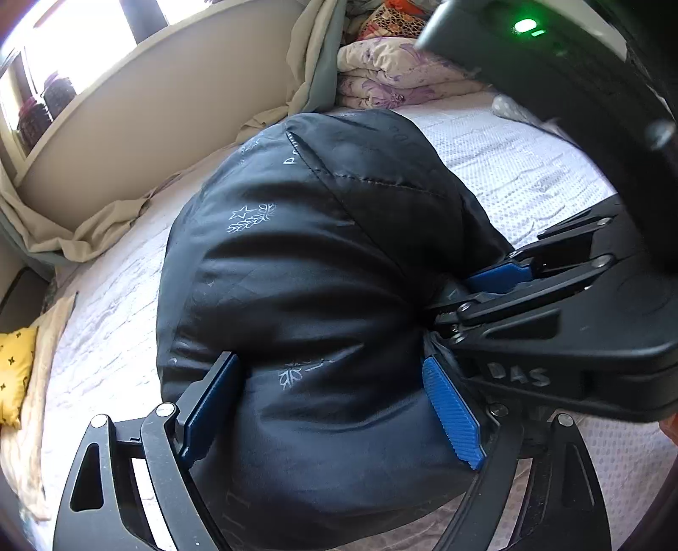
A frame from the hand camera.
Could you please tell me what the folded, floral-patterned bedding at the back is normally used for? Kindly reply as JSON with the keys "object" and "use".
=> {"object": "folded floral bedding", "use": "keeping a person warm and comfortable in bed"}
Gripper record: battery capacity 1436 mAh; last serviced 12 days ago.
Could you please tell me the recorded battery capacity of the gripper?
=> 1436 mAh
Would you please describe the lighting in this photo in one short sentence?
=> Bright daylight comes in through the window at the upper left.
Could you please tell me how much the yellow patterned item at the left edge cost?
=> I can't tell its price from the photo.
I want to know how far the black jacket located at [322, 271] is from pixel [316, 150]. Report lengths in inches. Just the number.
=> 3
